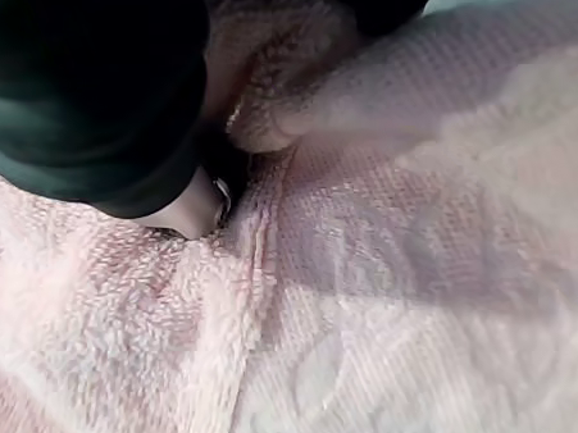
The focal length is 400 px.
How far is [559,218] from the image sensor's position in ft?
0.363

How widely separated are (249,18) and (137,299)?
2.65 inches

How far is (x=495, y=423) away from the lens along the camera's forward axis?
0.358ft

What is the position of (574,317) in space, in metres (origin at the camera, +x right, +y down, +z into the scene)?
(0.072, 0.026, 0.111)

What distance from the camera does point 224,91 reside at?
8.4cm

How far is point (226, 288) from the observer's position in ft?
0.324

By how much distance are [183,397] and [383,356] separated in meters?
0.053

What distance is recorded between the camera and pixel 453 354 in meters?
0.109

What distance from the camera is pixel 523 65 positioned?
10.2cm

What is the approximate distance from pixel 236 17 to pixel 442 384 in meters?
0.100

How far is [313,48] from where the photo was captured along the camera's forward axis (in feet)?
0.284

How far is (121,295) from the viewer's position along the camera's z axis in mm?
95

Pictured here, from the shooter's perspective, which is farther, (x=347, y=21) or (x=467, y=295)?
(x=467, y=295)

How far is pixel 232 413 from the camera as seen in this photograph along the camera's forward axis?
101mm

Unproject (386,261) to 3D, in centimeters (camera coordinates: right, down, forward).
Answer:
(2.4, 1.2, 10.6)

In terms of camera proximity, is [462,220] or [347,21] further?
[462,220]

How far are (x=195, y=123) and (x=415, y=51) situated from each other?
58mm

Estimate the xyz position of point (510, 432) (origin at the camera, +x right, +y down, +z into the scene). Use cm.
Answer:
(5.6, 5.6, 11.0)

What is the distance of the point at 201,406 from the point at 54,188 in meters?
0.068

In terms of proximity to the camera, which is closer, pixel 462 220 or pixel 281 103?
pixel 281 103

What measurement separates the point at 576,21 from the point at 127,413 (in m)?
0.144
